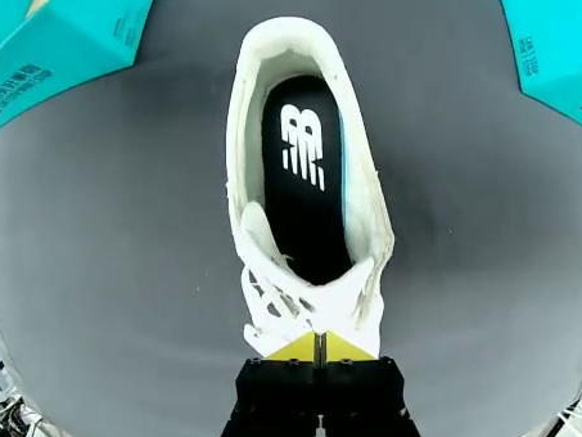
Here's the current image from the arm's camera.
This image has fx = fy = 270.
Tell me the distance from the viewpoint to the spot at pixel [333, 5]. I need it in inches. About 8 in.
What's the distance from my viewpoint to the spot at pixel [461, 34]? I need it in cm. The spot at pixel [461, 34] sits about 19 cm away.
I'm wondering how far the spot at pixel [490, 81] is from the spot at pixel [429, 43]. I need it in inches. Roughly 3 in.
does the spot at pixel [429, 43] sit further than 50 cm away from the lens no
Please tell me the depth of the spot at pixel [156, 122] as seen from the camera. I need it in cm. The spot at pixel [156, 122] sits about 22 cm away.
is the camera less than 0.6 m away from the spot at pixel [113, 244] yes
